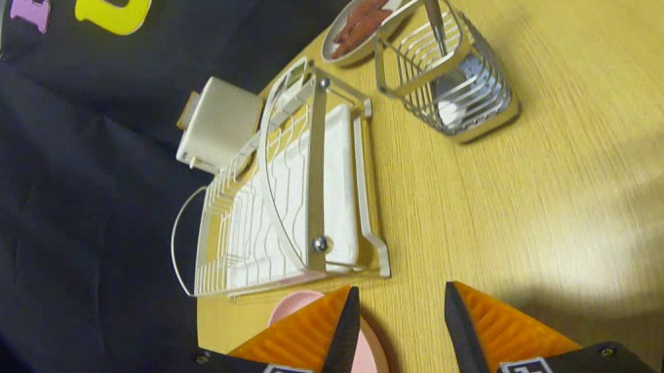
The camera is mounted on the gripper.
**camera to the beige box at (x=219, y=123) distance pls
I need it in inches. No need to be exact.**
It's roughly 26 inches from the lens.

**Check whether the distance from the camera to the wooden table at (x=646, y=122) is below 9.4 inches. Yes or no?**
yes

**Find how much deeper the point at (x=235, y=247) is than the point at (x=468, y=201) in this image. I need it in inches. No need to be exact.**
It's 14 inches deeper.

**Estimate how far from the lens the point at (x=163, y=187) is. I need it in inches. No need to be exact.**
The point at (x=163, y=187) sits about 43 inches away.

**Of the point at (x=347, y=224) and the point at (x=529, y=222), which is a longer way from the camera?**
The more distant is the point at (x=347, y=224).

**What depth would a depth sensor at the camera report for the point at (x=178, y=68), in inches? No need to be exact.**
It's about 32 inches away.

